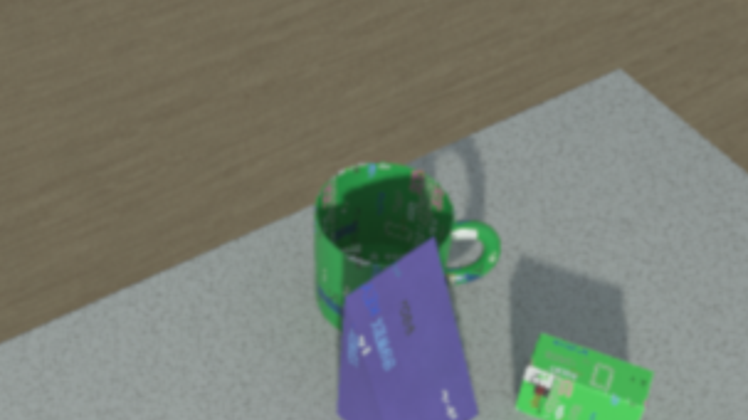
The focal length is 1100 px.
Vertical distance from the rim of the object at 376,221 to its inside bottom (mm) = 62
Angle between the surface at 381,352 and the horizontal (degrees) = 64
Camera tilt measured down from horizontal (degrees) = 47
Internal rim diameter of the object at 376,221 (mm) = 70
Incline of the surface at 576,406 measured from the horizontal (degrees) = 90
